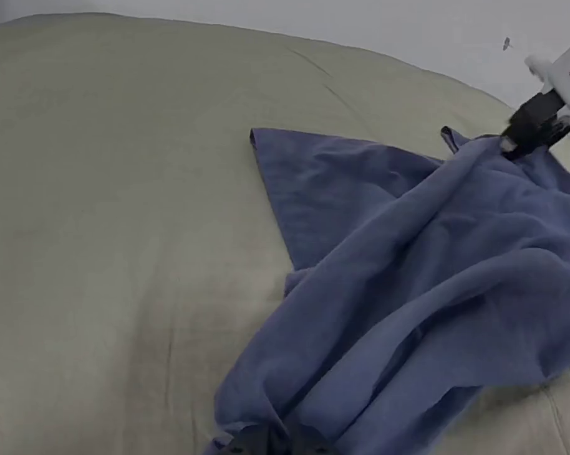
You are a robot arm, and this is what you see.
So how far away from us is the surface at (401, 89) in this picture? Use cm. -> 56
nearer the camera? the surface at (83, 364) or the surface at (251, 209) -> surface at (83, 364)
please estimate depth for the surface at (507, 420)
Use cm. -> 14
Guess how far the surface at (244, 236) is from the lens. Use cm. -> 20
depth from camera for the surface at (73, 363)
Use cm. -> 12
Quick check: how far is the surface at (251, 209) from the surface at (401, 89)? Use cm. -> 47
i need the depth for the surface at (48, 356)
Use cm. -> 12
